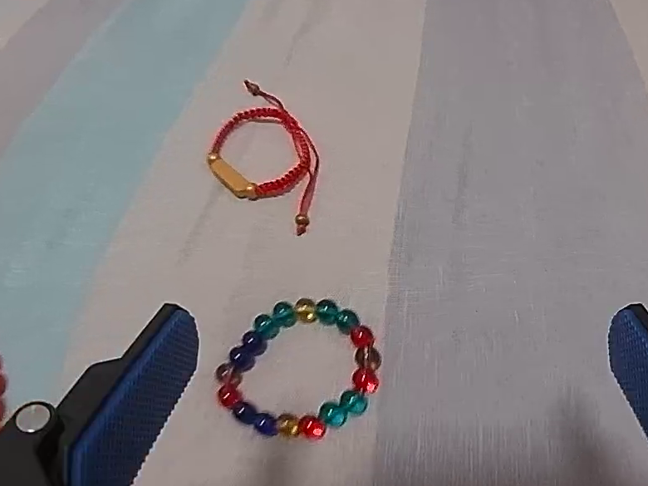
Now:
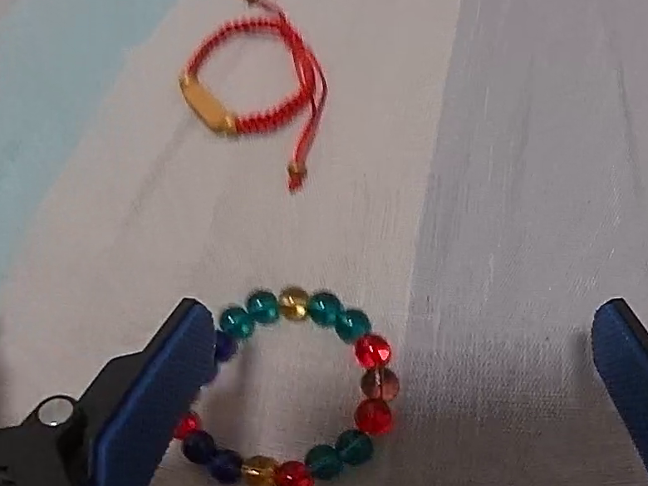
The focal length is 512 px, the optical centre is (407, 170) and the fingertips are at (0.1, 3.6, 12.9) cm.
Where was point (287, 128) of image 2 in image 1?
[292, 190]
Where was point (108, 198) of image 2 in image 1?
[161, 247]
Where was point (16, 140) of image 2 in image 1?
[71, 206]
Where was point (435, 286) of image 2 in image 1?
[403, 290]
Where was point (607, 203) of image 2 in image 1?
[524, 224]
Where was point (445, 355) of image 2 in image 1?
[412, 335]
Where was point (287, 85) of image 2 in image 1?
[289, 159]
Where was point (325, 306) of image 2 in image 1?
[327, 310]
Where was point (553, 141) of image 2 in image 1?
[485, 183]
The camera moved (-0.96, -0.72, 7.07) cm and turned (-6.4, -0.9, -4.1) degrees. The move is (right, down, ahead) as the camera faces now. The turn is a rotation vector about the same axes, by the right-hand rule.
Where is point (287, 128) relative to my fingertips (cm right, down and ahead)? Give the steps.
Match in image 1: (292, 190)
Lens distortion: small
Corrected for the turn = (292, 190) rotated by (6.4, 0.9, 4.1) degrees = (301, 125)
Shift in x = 301 − 287 = 14 px
Pixels from centre = 301 − 407 = -106 px
Depth = (focal length × move right − pixels from centre × move ahead) ÷ shift = (512 × (-0.96) − (-106) × 7.07) ÷ 14 = (-491.52 − (-749.42)) ÷ 14 = 257.9 ÷ 14 = 18.4 cm
Right of the camera = (x − centre x) × depth ÷ focal length = (287 − 407) × 18.4 ÷ 512 = -4.3 cm
Down from the camera = (y − centre y) × depth ÷ focal length = (128 − 170) × 18.4 ÷ 512 = -1.5 cm
From the fingertips = (right, down, depth) − fingertips = (-4.3, -1.5, 18.4) − (0.1, 3.6, 12.9) = (-4.4, -5.1, 5.5) cm
Between the fingers? no
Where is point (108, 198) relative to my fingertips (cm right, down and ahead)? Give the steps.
Match in image 1: (161, 247)
Lens distortion: too large to triangulate
Depth ≈ 16.9 cm
Right of the camera ≈ -11.3 cm
Down from the camera ≈ 1.1 cm
From the fingertips = (right, down, depth) − fingertips = (-11.3, 1.1, 16.9) − (0.1, 3.6, 12.9) = (-11.4, -2.5, 4.0) cm
Between the fingers? no
